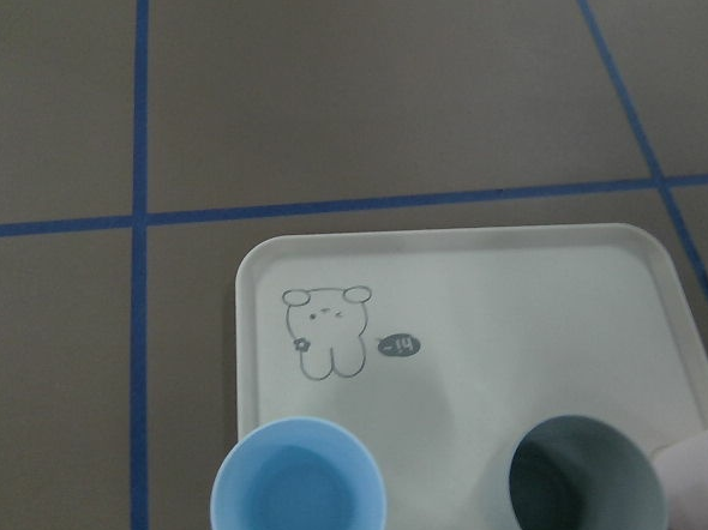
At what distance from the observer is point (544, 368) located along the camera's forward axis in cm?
36.8

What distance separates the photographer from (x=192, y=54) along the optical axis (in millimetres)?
457

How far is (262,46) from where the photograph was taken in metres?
0.468

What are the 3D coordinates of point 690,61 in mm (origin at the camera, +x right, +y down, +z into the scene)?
(306, -185, 504)

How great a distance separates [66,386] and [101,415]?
29 mm

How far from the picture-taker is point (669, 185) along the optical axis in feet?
1.455

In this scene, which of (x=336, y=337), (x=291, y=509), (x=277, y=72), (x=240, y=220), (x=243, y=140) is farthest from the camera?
(x=277, y=72)

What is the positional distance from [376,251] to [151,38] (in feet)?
0.858

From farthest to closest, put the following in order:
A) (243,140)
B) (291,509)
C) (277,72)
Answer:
(277,72) → (243,140) → (291,509)

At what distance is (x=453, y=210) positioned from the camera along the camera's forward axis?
1.365ft

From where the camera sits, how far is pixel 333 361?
35.9 centimetres

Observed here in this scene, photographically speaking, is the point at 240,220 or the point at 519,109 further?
the point at 519,109

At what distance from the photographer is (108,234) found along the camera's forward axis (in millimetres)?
385

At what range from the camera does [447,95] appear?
1.517 ft

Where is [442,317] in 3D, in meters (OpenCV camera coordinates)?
(0.060, 0.035, 0.378)

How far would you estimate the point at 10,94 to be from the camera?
1.395 ft

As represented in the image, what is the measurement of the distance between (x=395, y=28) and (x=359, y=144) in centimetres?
13.1

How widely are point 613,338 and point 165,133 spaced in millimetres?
356

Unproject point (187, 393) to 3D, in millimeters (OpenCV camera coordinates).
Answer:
(-103, 80, 345)

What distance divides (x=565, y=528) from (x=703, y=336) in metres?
0.173

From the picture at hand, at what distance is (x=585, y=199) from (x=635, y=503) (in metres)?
0.223

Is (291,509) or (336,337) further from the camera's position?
(336,337)

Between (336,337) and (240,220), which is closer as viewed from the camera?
(336,337)
